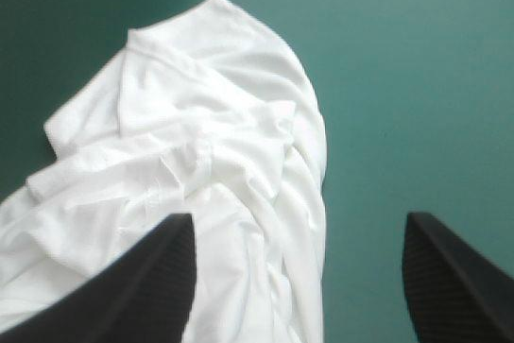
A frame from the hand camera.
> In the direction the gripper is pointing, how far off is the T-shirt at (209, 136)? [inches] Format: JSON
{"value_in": 9.9}
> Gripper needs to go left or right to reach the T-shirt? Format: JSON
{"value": "left"}
